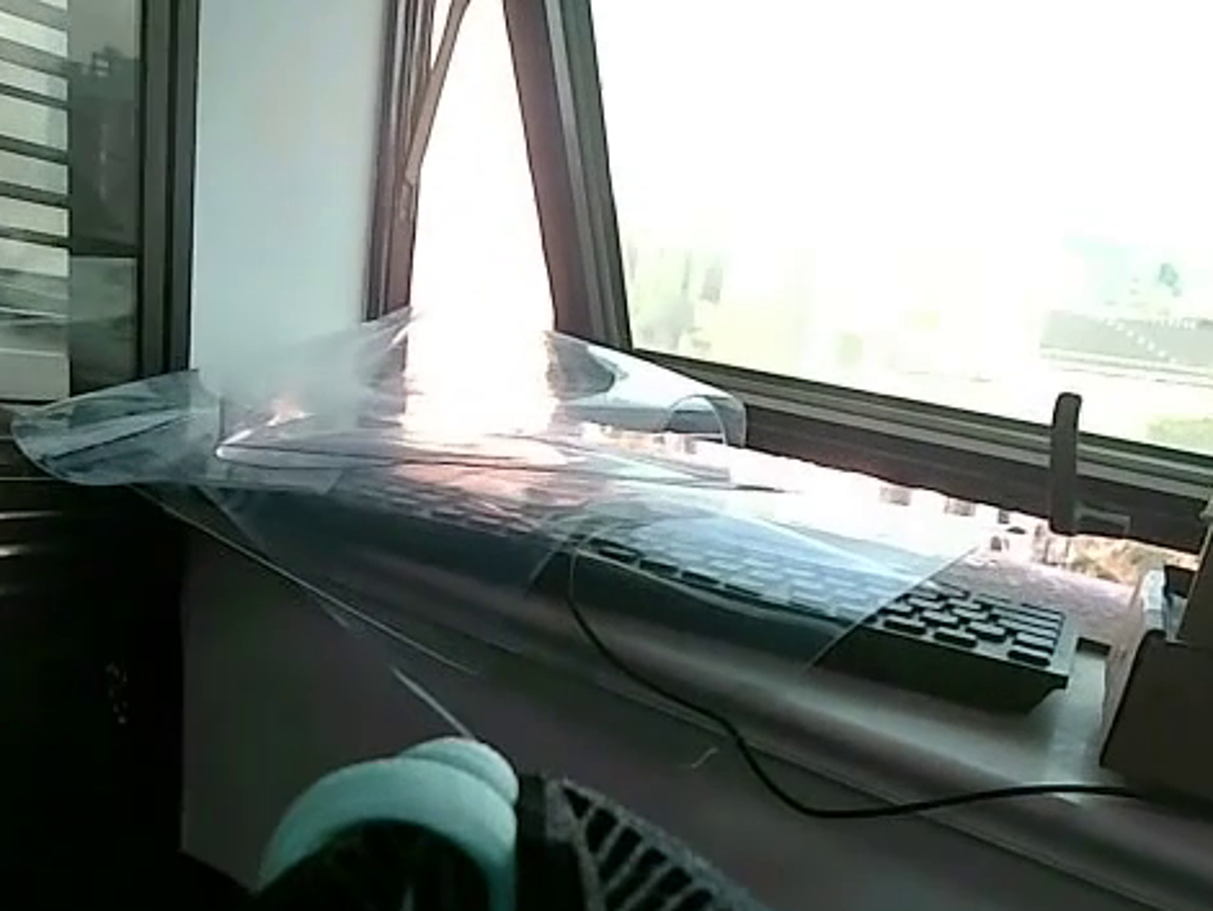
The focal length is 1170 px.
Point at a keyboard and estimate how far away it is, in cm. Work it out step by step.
Location: (726, 579)
Opposite edges: (329, 493), (1072, 659)
Span in pixels = sqrt((1072 - 329)^2 + (659 - 493)^2) = 761 px
True span: about 32.3 cm
Distance from the camera = focal length * true span / span in pixels = 1170 * 32.3 / 761 = 49.7 cm
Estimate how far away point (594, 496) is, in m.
0.56
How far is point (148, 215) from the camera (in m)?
0.62
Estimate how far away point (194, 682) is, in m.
0.69
